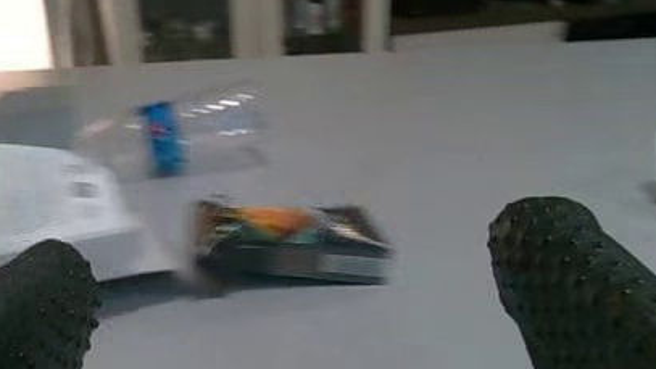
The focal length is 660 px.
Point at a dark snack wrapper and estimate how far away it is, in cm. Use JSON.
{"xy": [289, 242], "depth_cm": 31.2}
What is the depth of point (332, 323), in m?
0.29
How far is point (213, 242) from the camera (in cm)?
30.9
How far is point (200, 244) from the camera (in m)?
0.31
